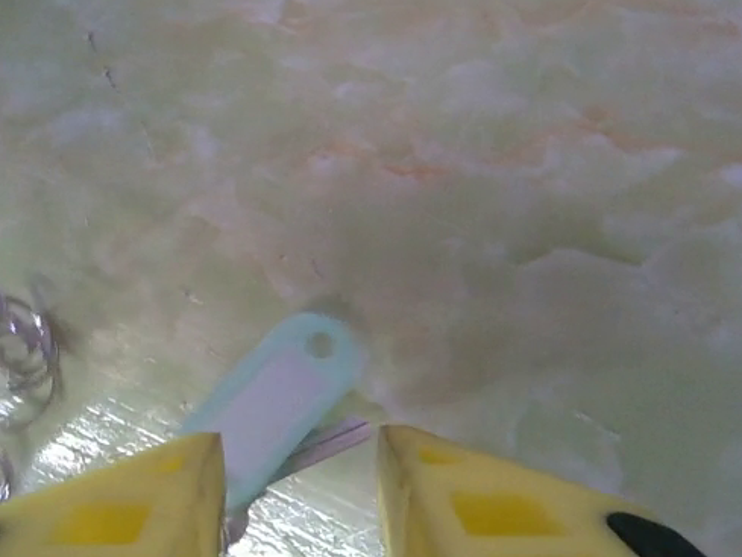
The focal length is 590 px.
<question>tool tip to the pale flat key seen at (276, 399), distance please
Measure in cm. Roughly is fine. Reply in plain English.</question>
<answer>The gap from the gripper tips to the pale flat key seen at (276, 399) is around 5 cm.</answer>
